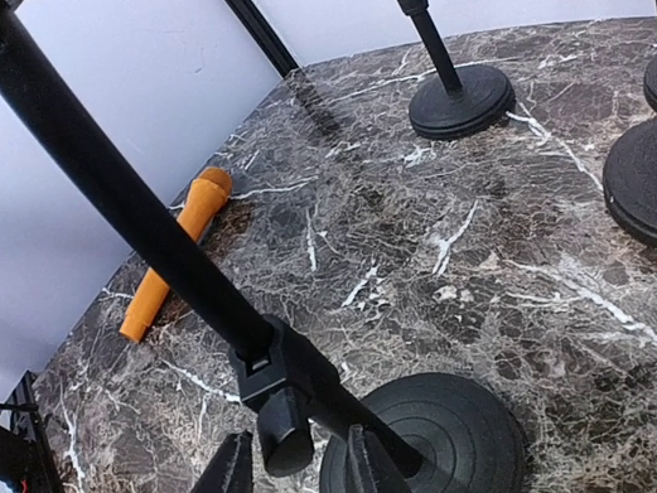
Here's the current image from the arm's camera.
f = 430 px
1. To grab the orange microphone located at (211, 189), should the gripper move toward the left or right side of the image?
left
2. If the clip stand located at (656, 78) were shoved to the left across the picture, would it head toward the middle or the edge?
the middle
3. If you stood opposite the camera facing the lens, which side is the clip stand located at (656, 78) on, right or left?
left
